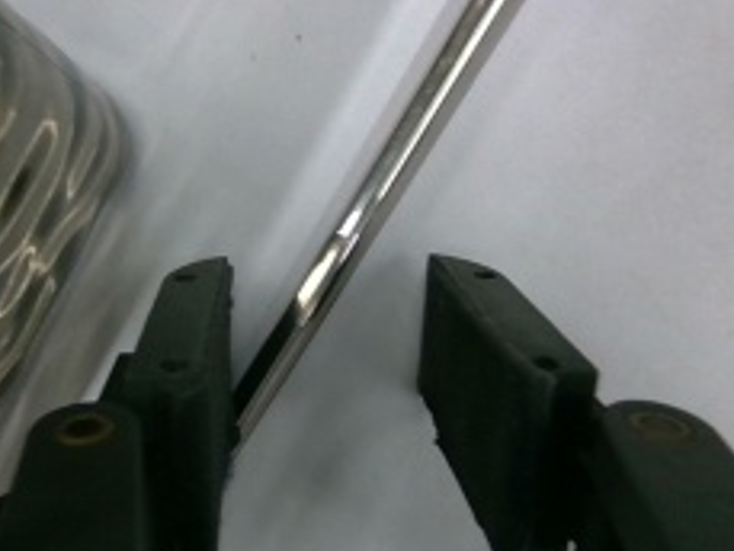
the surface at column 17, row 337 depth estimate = 9.1 centimetres
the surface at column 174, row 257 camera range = 10.7 centimetres
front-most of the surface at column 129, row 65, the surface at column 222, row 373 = the surface at column 222, row 373
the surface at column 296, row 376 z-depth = 11.1 centimetres
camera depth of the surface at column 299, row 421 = 11.2 centimetres
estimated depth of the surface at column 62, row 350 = 10.6 centimetres
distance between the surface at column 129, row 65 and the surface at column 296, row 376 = 5.6 centimetres
